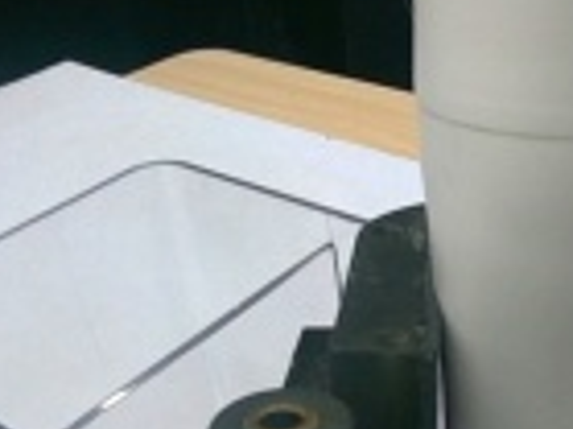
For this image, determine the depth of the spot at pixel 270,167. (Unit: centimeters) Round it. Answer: It's roughly 40 centimeters from the lens.
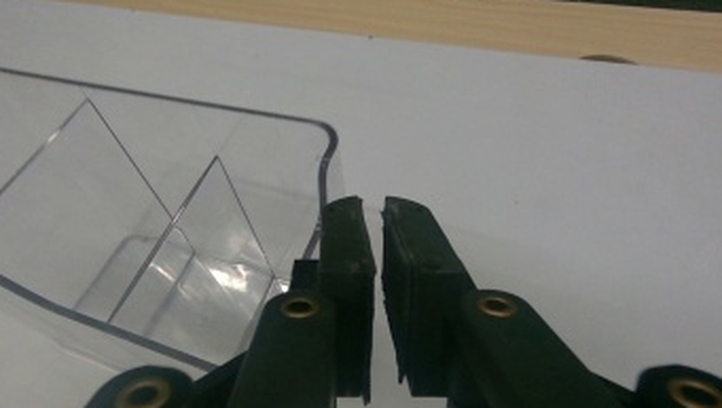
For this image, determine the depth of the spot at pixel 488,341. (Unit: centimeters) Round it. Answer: It's roughly 6 centimeters from the lens.
